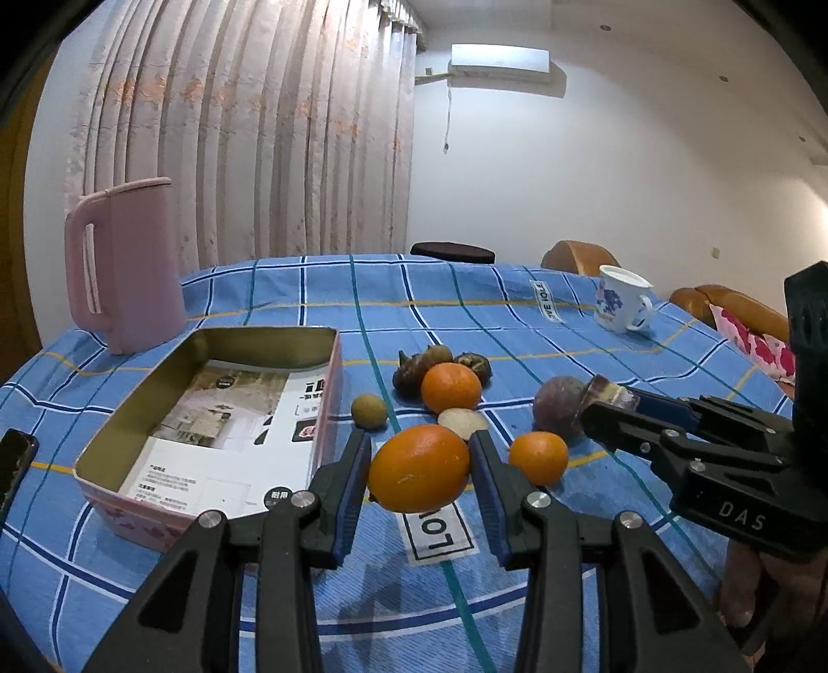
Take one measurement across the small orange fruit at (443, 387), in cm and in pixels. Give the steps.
Real size ≈ 4.6 cm
Endpoints: (421, 391), (479, 382)
Apparent size = √((479 - 421)² + (391 - 382)²) = 59 px
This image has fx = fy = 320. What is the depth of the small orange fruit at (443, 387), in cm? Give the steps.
Depth = focal length · real size / apparent size = 320 · 4.6 / 59 = 24.9 cm
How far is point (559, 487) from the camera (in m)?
0.182
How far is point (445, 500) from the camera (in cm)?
11.2
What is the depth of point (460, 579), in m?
0.128
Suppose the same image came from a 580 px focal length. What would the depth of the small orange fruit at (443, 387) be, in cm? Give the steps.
Depth = focal length · real size / apparent size = 580 · 4.6 / 59 = 45.2 cm
